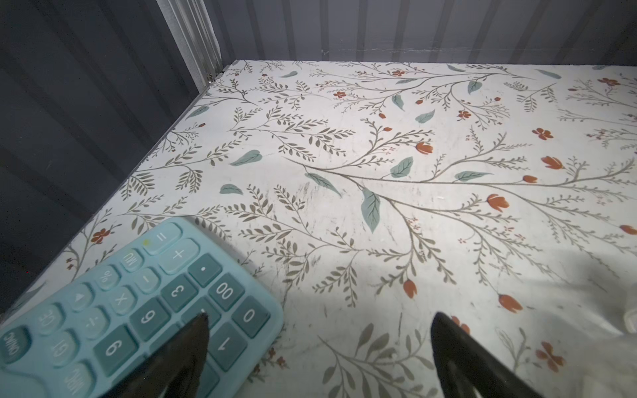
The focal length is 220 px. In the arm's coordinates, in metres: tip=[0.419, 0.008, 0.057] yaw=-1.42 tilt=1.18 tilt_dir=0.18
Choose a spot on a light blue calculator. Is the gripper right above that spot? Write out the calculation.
Light blue calculator: at (74, 346)
Going straight down, the gripper lands at: (322, 348)
Error right in the image ~ -0.125 m
Error up in the image ~ 0.000 m
Image right, in the arm's axes = (cos(yaw), sin(yaw)) = (cos(-1.42), sin(-1.42)) = (0.150, -0.989)
Image up, in the arm's axes = (-sin(yaw), cos(yaw)) = (0.989, 0.150)
Move = error right * image right + error up * image up = -0.125 * (0.150, -0.989) + 0.000 * (0.989, 0.150) = (-0.019, 0.124) m
Target = tip + move = (0.419, 0.008) + (-0.019, 0.124) = (0.400, 0.132) m
Distance to move = sqrt((-0.019)**2 + 0.124**2) = 0.125 m
Lined up (within 0.02 m)? 0.125 >= 0.02, so no
